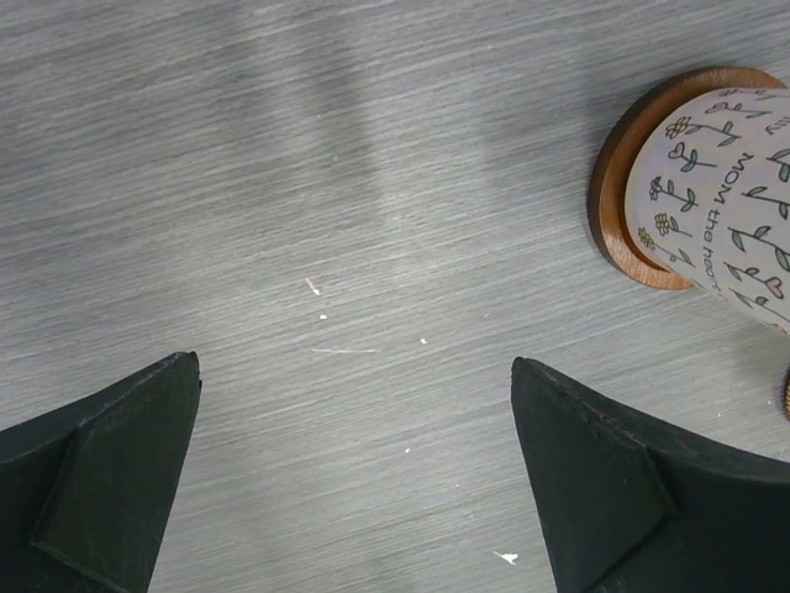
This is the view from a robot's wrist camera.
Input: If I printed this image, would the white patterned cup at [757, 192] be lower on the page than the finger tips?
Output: No.
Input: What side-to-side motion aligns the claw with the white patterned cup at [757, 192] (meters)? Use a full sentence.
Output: Relative to the jaws, the side-to-side position of the white patterned cup at [757, 192] is 0.138m right.
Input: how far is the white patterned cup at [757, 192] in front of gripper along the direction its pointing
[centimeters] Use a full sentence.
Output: Ignoring sideways offset, the white patterned cup at [757, 192] is ahead of the fingertips along the gripper's axis by 6.2cm.
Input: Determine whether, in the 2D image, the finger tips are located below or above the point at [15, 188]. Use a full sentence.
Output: The finger tips appear below the point at [15, 188] in the 2D image.
